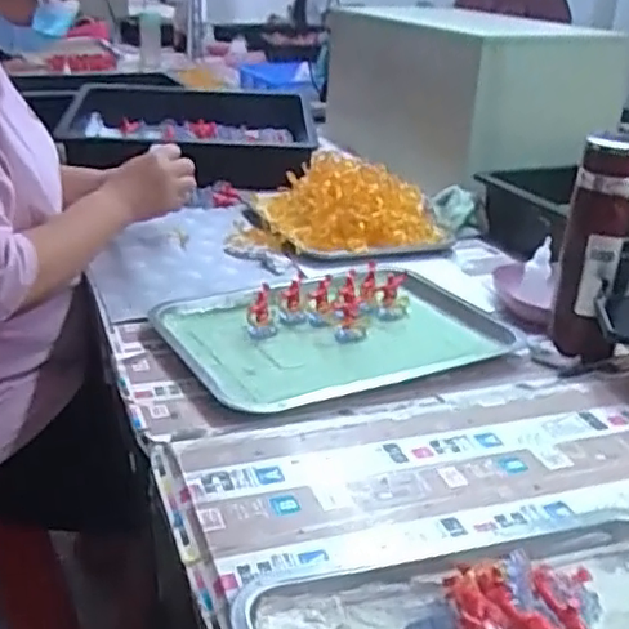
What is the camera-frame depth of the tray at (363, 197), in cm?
117.8
